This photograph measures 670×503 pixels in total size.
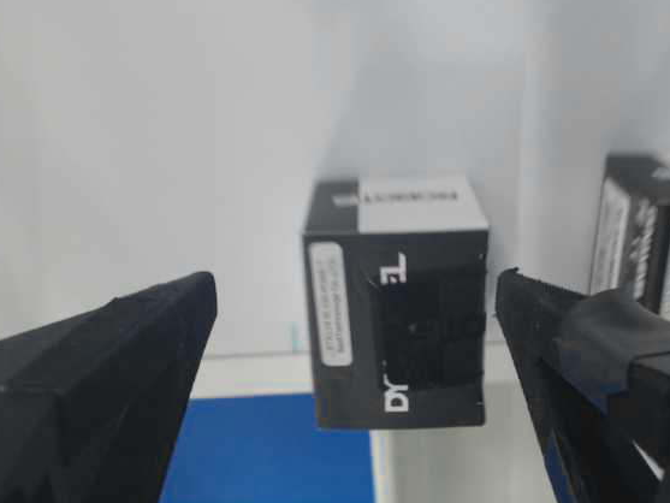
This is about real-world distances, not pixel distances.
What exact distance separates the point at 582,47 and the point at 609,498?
0.15 meters

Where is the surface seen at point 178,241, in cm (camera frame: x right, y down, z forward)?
(-5.1, -0.3, 25.8)

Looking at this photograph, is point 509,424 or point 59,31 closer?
point 59,31

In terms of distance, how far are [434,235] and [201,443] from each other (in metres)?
0.22

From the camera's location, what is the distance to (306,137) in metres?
0.24

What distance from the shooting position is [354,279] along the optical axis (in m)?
0.20

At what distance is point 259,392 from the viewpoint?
10.89 inches

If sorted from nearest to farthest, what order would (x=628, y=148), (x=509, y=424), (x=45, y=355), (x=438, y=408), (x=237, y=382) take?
(x=45, y=355) < (x=438, y=408) < (x=628, y=148) < (x=237, y=382) < (x=509, y=424)

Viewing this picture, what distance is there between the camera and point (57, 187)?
25.3 cm

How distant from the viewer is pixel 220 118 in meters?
0.24

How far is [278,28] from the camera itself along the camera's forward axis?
0.759 ft

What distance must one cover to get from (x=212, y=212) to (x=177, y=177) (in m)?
0.02

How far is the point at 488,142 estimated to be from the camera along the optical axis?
24.2 centimetres

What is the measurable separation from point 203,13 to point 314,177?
0.06 m

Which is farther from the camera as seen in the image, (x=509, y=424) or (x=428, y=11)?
(x=509, y=424)

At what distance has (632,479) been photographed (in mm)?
124

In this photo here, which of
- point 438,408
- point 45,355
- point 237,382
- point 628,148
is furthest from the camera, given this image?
point 237,382

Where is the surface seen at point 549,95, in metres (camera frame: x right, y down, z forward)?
(0.064, -0.047, 0.236)

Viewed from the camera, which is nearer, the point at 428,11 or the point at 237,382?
the point at 428,11

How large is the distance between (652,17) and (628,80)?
18 millimetres

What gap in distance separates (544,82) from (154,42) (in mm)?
116

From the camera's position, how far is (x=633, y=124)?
23.8 cm

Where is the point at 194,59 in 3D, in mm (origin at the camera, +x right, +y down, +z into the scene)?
(-42, -57, 236)
